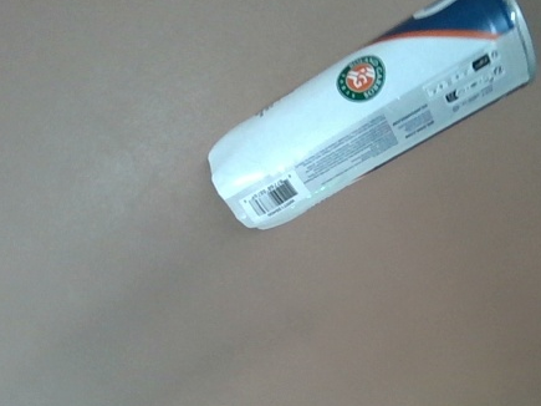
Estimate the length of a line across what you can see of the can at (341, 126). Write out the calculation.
True size ≈ 20.9 cm
Edges: (223, 199), (522, 16)
Apparent size = √((522 − 223)² + (199 − 16)²) = 351 px
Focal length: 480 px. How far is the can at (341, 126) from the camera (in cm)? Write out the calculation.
Distance = focal length × true size / apparent size = 480 × 20.9 / 351 = 28.6 cm
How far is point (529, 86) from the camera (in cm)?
35.1
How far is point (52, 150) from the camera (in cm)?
37.7
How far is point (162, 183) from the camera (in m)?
0.39
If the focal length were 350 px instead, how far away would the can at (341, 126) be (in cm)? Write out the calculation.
Distance = focal length × true size / apparent size = 350 × 20.9 / 351 = 20.8 cm
